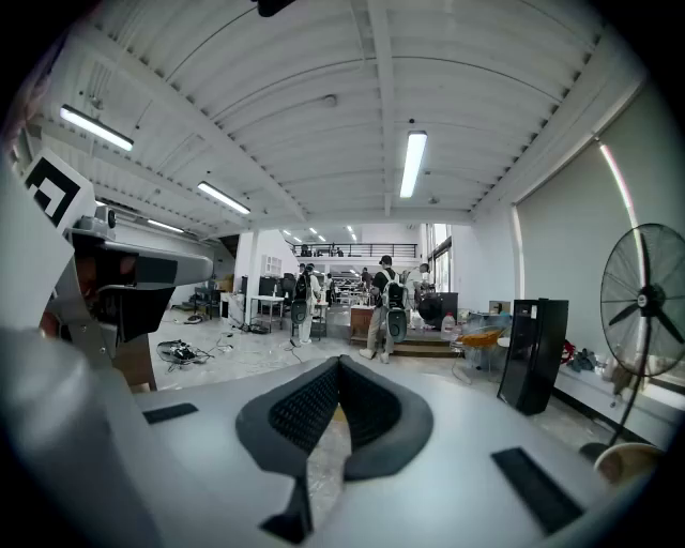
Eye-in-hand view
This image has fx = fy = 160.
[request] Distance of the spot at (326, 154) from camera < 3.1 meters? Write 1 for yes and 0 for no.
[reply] 1
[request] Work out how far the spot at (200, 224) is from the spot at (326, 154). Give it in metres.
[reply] 4.46 meters
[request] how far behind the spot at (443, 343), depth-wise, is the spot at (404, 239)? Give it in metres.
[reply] 3.04 meters
